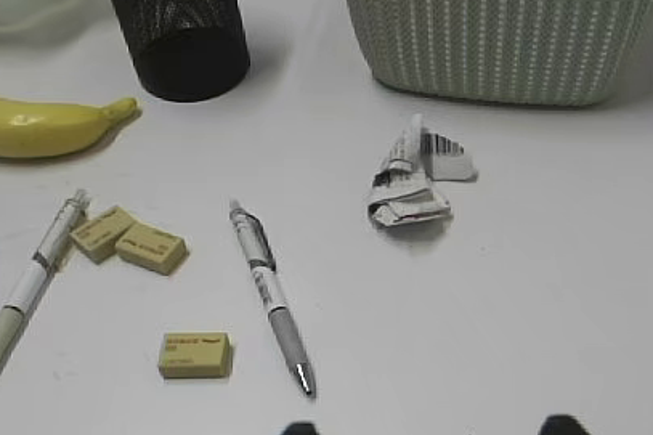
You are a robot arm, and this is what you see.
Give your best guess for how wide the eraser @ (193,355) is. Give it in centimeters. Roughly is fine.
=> Looks like 2 centimeters.
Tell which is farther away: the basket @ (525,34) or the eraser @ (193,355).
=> The basket, it's more distant.
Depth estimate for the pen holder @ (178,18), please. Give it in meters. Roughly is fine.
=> Roughly 0.47 meters from the viewpoint.
